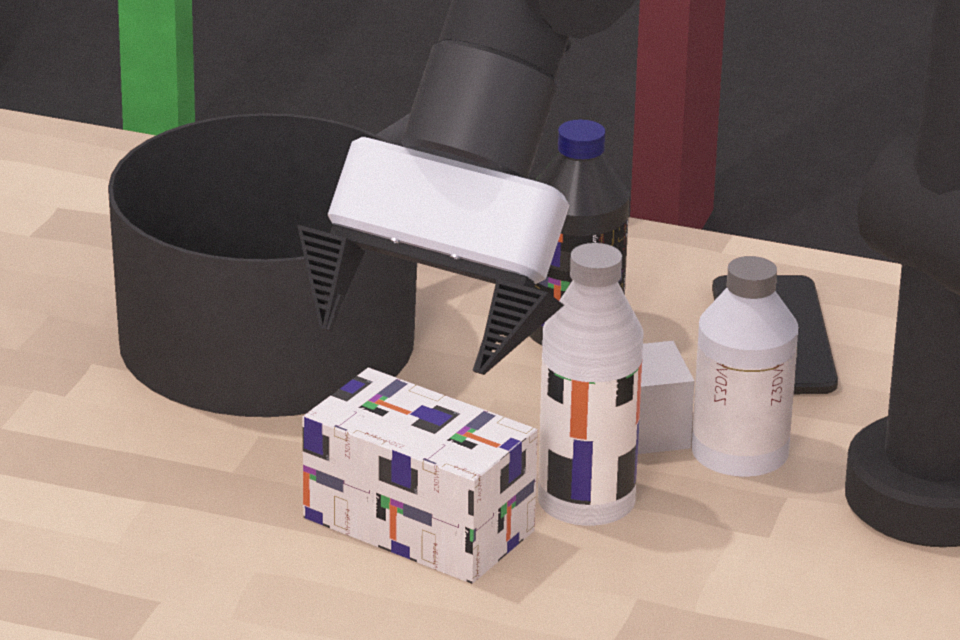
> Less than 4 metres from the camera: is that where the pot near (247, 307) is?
Yes.
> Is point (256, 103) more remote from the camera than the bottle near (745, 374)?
Yes.
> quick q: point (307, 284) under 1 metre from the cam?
No.
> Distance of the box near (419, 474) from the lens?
2.03 metres.
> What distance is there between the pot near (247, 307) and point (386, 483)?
0.17 metres.
